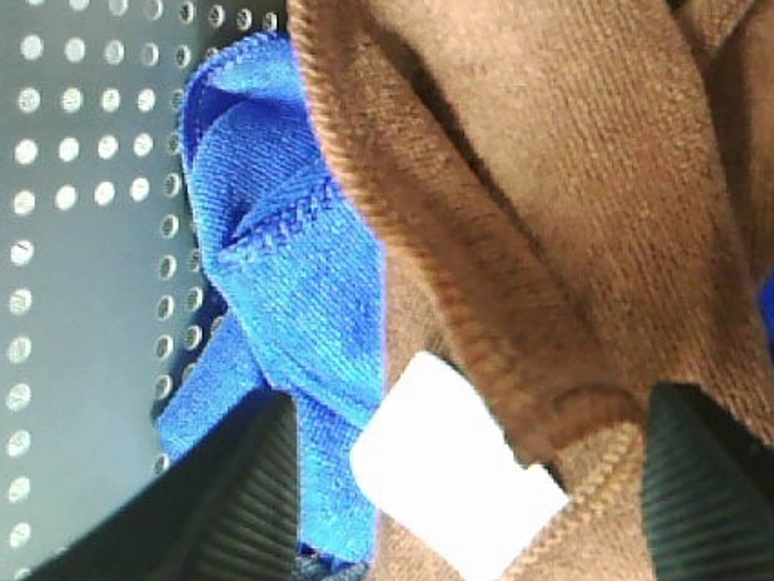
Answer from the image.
Locate a blue cloth and estimate the distance from the camera (meters).
(279, 257), 0.190 m

